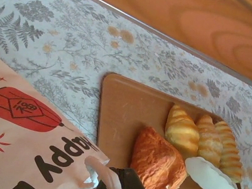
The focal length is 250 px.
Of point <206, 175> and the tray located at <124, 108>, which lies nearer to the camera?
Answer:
point <206, 175>
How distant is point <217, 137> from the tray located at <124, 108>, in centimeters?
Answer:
22.3
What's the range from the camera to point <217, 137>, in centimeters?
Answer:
54.6
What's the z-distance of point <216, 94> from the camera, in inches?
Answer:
28.3
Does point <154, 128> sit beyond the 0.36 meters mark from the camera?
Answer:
yes
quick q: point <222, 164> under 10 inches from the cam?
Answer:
no
